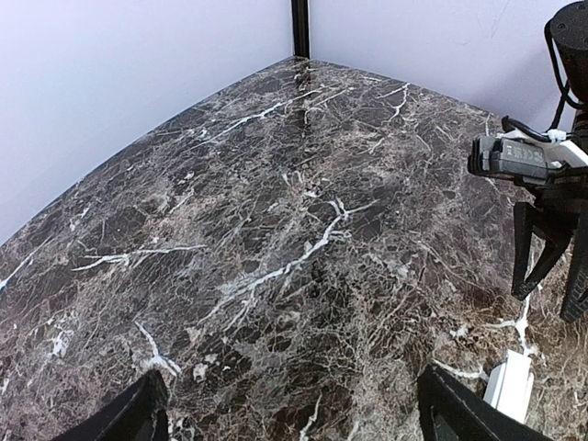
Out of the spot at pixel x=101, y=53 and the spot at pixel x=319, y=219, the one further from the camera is the spot at pixel x=101, y=53.
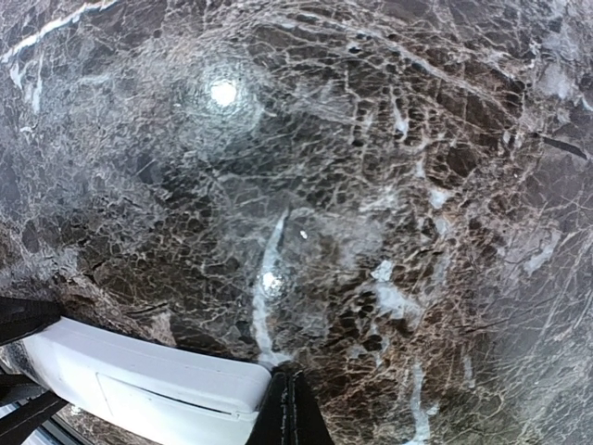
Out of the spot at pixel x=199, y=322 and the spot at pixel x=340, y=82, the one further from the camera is the spot at pixel x=199, y=322.
